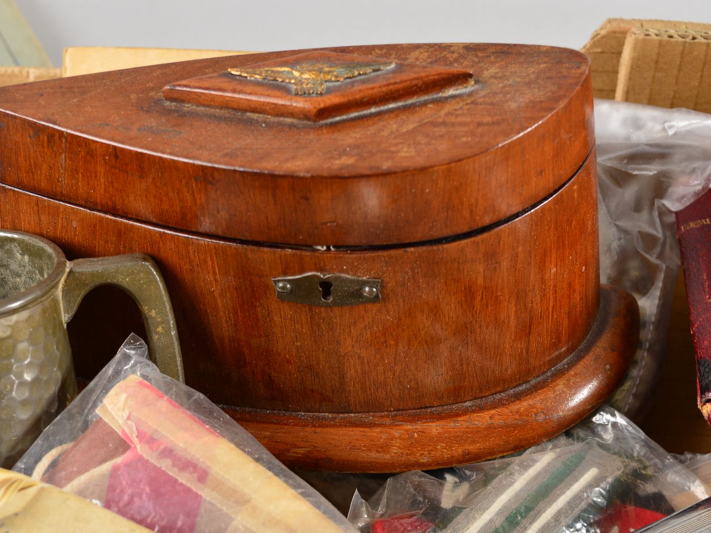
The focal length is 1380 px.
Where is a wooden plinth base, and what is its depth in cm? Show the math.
Position in the image: (459, 419)
Endpoints: (279, 459), (630, 360)
Apparent span = sqrt((630 - 279)^2 + (459 - 360)^2) = 365 px
Real span: about 12.2 cm
Distance = focal length * real span / apparent span = 1380 * 12.2 / 365 = 46.1 cm
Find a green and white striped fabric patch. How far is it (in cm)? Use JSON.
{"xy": [524, 518], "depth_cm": 44.8}
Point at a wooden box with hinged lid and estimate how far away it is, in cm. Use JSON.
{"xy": [337, 235], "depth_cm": 42.4}
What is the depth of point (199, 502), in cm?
39.1
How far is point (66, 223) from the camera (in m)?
0.46
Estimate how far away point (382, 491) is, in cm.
47.4
